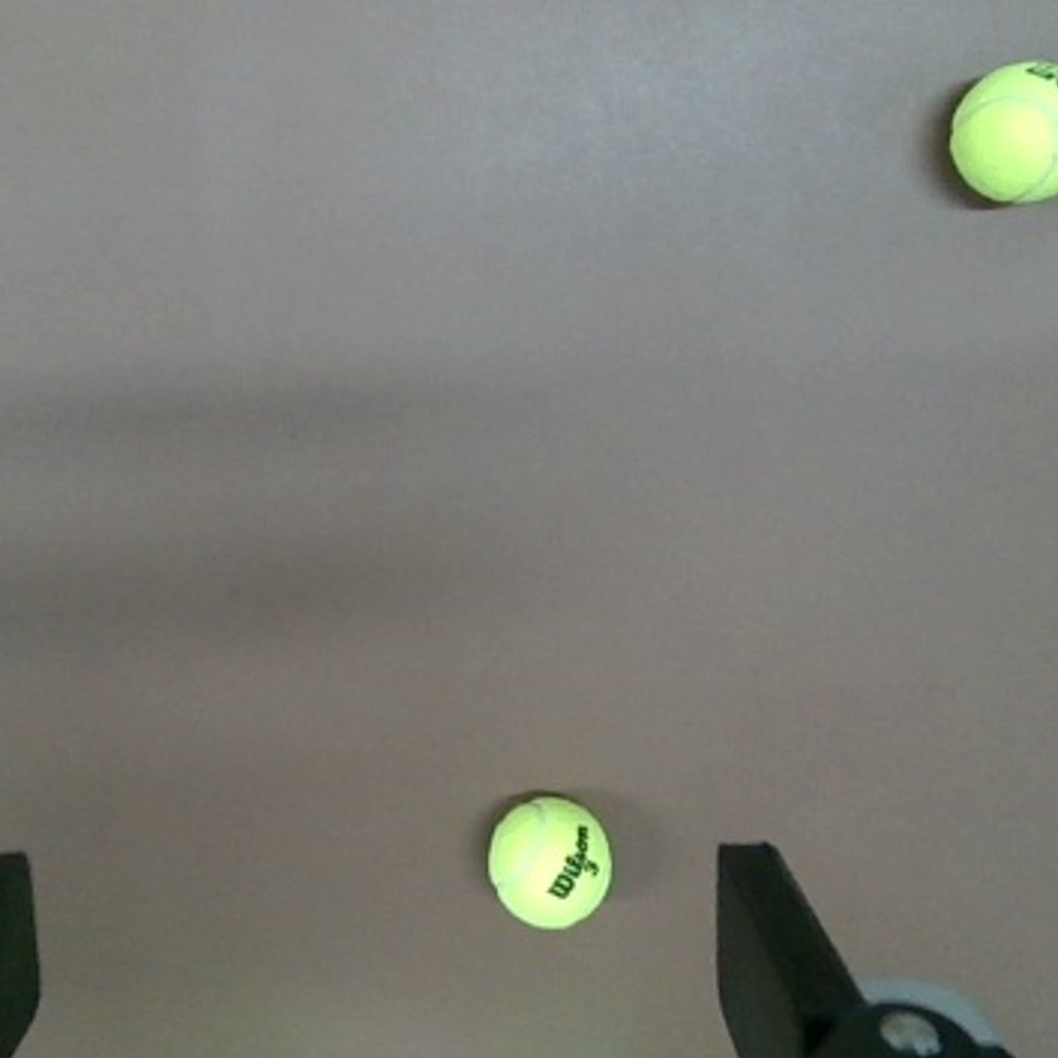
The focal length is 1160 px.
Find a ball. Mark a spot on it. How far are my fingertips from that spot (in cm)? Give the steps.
Where the fingertips would meet: at (377, 864), depth ~ 16.4 cm
Ball: at (549, 864), depth ~ 62.0 cm
Forward = object depth - fingertip depth = 62.0 - 16.4 = 45.6 cm
Right of the fingertips ~ 6.3 cm
Down from the fingertips ~ 16.7 cm
Total distance = sqrt(forward**2 + right**2 + down**2) = sqrt(45.6**2 + 6.3**2 + 16.7**2) = 49.0 cm
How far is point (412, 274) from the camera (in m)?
0.62
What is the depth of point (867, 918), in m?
0.69
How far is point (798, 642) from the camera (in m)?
0.65
